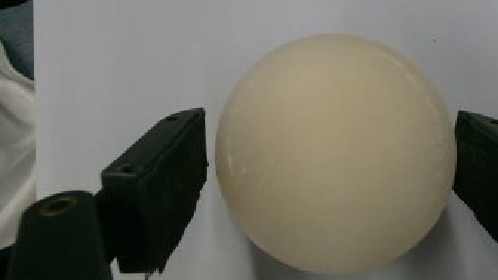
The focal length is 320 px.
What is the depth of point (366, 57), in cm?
8.9
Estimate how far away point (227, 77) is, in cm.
12.8
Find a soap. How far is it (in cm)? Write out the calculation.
Location: (335, 150)
Edges: (215, 154), (455, 154)
Size in the image = 455 - 215 = 240 px
Real size ≈ 6.0 cm
Depth = focal length × real size / size in the image = 320 × 6.0 / 240 = 8.0 cm
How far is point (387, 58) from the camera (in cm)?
8.9
